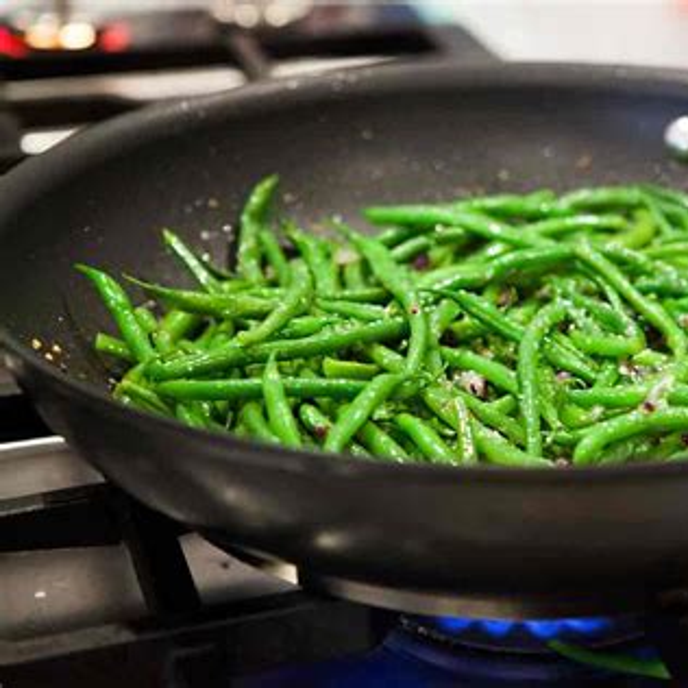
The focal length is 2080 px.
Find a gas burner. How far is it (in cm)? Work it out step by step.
Pixel: (525, 632)
Edges: (401, 625), (643, 632)
Size in pixels = sqrt((643 - 401)^2 + (632 - 625)^2) = 242 px
Actual size: about 6.0 cm
Depth = focal length * actual size / size in pixels = 2080 * 6.0 / 242 = 51.6 cm
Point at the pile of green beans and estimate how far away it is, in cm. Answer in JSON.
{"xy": [530, 334], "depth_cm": 59.7}
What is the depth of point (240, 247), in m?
0.68
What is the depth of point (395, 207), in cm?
69.8
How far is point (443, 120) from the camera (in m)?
0.71
